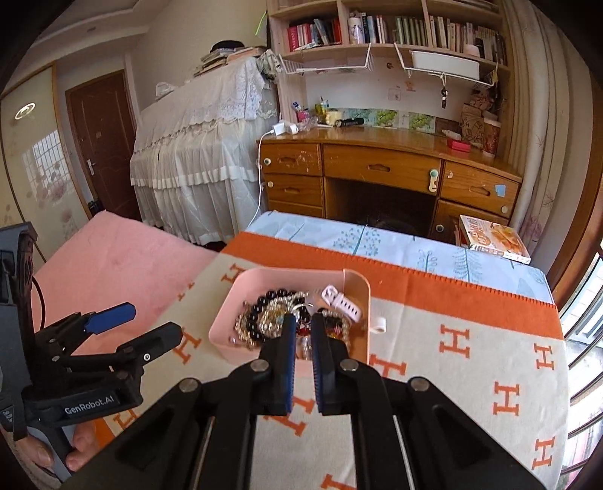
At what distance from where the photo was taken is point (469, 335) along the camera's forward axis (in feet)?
0.772

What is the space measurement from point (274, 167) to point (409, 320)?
97.6 cm

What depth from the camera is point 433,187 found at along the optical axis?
74.5 cm

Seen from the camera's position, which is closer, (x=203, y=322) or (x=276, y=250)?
(x=203, y=322)

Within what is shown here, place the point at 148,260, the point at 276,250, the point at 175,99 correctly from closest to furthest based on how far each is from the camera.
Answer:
the point at 276,250 → the point at 148,260 → the point at 175,99

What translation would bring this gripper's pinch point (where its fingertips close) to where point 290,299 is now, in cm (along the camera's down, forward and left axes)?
(1.7, 17.5, 1.7)

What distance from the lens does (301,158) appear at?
3.134 ft

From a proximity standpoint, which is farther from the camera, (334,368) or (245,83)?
(245,83)

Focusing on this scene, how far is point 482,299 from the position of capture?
0.272m

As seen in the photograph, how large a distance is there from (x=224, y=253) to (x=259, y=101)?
3.315ft

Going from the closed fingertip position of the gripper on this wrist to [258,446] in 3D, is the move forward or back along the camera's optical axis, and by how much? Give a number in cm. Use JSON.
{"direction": "forward", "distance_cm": 4.5}

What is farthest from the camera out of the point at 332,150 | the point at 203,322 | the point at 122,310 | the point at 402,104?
the point at 402,104

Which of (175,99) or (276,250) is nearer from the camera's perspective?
(276,250)

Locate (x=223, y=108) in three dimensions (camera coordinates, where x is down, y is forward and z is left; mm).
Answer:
(-816, 996, 425)

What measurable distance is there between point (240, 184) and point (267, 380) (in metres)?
1.196

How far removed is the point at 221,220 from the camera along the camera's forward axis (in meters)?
1.356

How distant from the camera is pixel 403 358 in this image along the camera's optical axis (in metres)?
0.235

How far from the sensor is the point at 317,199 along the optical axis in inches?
41.67

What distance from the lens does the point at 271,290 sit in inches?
13.08

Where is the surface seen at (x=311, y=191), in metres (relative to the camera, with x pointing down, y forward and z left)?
(-0.319, 1.049, -0.041)

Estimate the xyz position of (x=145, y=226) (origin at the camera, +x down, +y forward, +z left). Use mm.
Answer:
(-154, 878, 723)

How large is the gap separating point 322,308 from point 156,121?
6.463 ft

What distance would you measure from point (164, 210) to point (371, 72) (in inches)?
66.95

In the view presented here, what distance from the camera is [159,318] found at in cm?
31.8

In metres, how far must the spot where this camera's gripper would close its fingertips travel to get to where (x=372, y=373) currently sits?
0.066

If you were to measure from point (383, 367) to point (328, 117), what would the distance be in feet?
4.144

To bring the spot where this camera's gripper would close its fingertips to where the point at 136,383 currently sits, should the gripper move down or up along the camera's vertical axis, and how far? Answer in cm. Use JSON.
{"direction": "down", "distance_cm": 2.7}
